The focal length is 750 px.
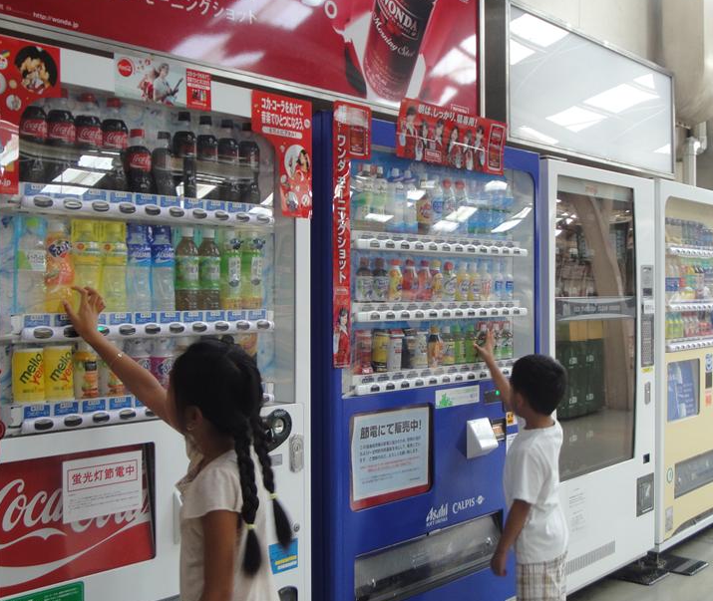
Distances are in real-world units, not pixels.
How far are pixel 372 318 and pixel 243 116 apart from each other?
0.88 meters

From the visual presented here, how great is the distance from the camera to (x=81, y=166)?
219 cm

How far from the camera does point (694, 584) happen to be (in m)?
4.10

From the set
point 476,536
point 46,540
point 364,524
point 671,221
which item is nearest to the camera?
point 46,540

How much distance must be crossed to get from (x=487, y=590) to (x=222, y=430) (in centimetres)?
200

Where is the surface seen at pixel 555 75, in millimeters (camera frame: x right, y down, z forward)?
(1100, -1243, 4131)

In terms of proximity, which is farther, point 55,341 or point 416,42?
point 416,42

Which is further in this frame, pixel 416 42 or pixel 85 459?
pixel 416 42

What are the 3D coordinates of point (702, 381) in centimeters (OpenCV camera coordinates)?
(224, 52, 485)

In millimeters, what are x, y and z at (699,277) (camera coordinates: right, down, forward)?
(2375, -159, 5171)

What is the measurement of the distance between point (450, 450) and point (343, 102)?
4.77 feet

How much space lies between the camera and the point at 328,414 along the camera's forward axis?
105 inches

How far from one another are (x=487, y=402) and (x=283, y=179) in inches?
54.6

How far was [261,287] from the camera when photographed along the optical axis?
8.40ft

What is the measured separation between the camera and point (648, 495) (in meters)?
4.25

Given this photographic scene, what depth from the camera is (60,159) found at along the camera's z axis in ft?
7.07

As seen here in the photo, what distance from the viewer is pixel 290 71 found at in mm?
2779

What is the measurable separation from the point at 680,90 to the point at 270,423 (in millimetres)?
4605

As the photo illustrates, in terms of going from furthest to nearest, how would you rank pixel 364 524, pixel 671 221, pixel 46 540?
pixel 671 221 > pixel 364 524 > pixel 46 540

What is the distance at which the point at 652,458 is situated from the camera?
429 centimetres

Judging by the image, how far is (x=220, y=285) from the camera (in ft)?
8.17

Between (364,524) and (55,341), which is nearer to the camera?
(55,341)

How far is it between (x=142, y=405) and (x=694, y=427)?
150 inches
